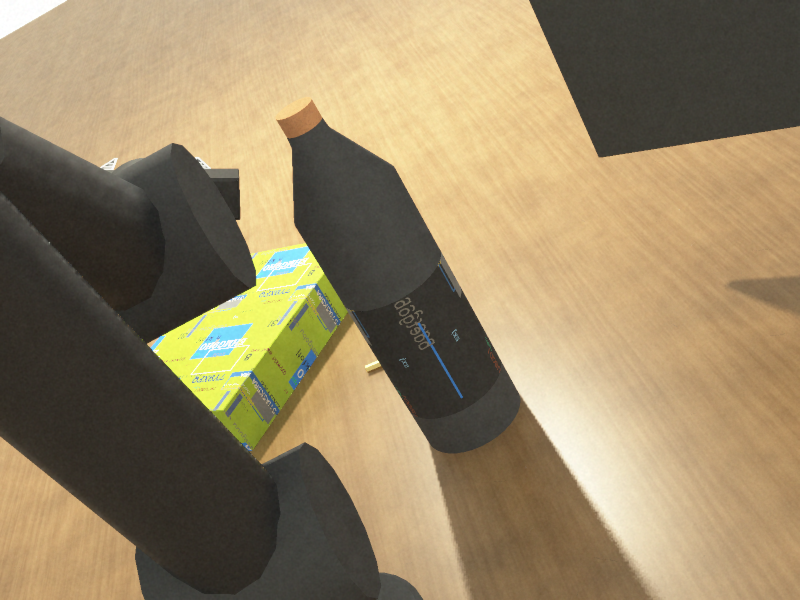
The estimated depth of the spot at (x=443, y=140) from the camera is 1470 millimetres.
The estimated depth of the bottle at pixel (x=396, y=285) from the camera is 819 millimetres.
The estimated depth of the spot at (x=359, y=134) from the camera is 1649 millimetres.
The estimated depth of the spot at (x=10, y=435) from the camera is 519 millimetres.
